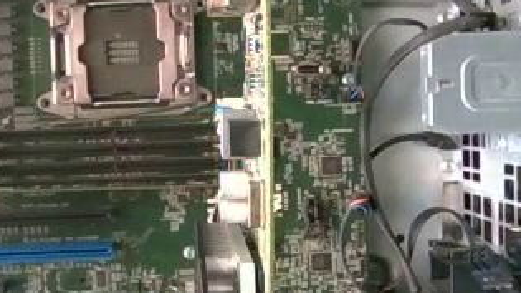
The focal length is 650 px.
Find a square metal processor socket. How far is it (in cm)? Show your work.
Position in the image: (123, 40)
Opposite edges: (52, 55), (194, 50)
Size in the image = √((194 - 52)² + (55 - 50)²) = 142 px
True size ≈ 8.3 cm
Distance = focal length · true size / size in the image = 650 · 8.3 / 142 = 38.0 cm
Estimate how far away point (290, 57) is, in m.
0.391
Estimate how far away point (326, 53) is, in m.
0.392
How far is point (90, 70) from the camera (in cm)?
38.4
